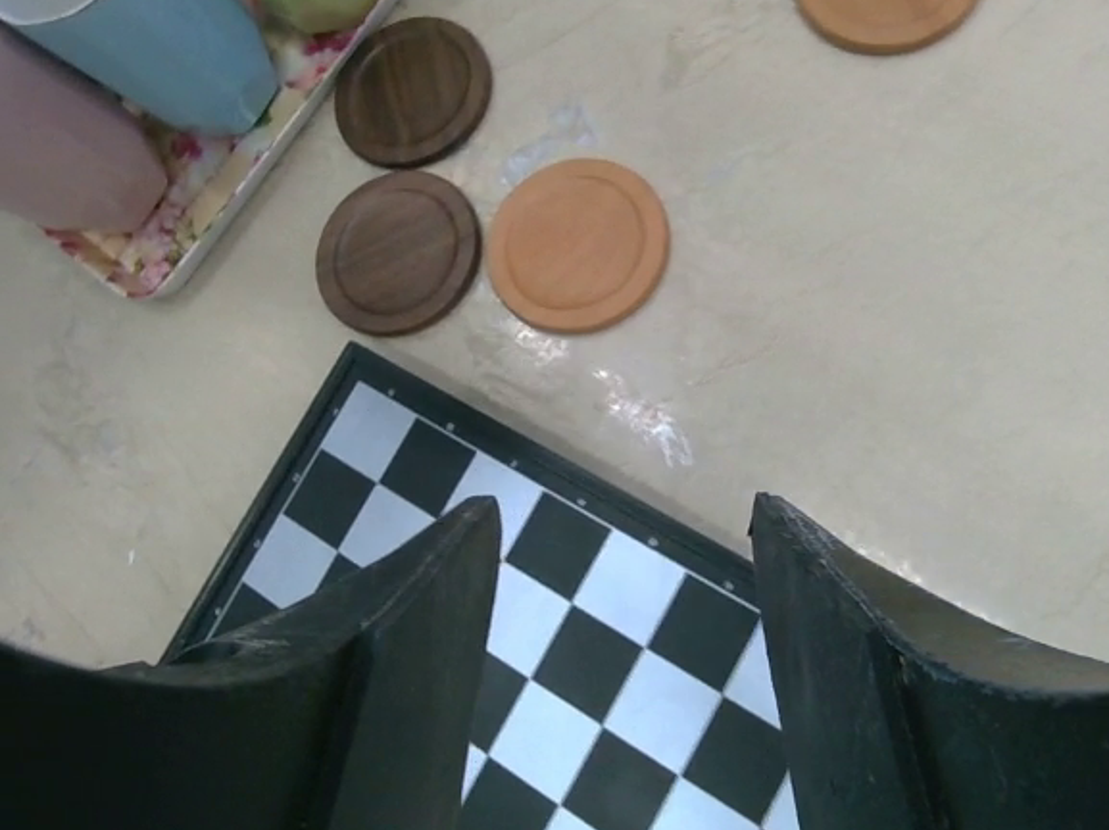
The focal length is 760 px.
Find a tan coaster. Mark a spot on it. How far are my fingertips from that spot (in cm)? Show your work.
Where the fingertips would meet: pixel (623, 512), depth ≈ 14.9 cm
Tan coaster: pixel (579, 250), depth ≈ 36.6 cm
Forward = object depth - fingertip depth = 36.6 - 14.9 = 21.7 cm
Right of the fingertips ≈ -2.3 cm
Down from the fingertips ≈ -10.0 cm
Distance = √(forward² + right² + down²) = √(21.7² + (-2.3)² + (-10.0)²) = 24.0 cm
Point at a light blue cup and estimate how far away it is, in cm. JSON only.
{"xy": [143, 20], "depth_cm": 32.9}
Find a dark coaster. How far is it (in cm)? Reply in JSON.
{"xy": [416, 81], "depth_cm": 40.5}
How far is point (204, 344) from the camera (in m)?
0.402
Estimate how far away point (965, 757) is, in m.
0.055
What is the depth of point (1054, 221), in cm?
33.1
